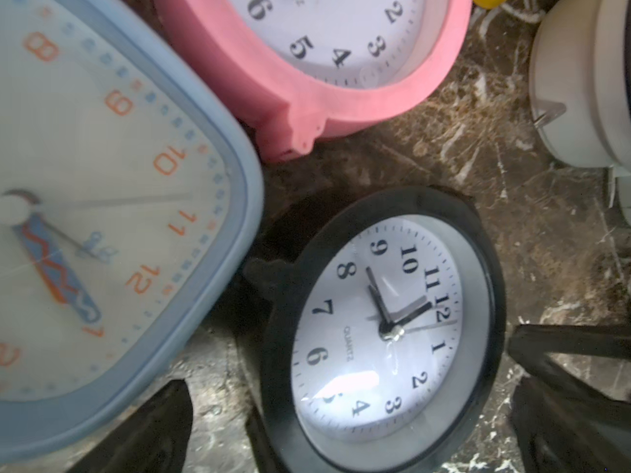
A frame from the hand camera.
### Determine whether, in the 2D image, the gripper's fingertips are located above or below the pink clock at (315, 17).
below

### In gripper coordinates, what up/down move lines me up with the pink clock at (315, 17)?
9.3 cm up

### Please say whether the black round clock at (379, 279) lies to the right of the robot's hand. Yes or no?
yes

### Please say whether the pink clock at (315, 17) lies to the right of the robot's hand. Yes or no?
no

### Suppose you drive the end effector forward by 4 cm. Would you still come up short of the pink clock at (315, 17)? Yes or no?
yes

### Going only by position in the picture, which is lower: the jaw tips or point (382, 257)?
the jaw tips

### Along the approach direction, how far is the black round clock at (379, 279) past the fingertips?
3.5 cm

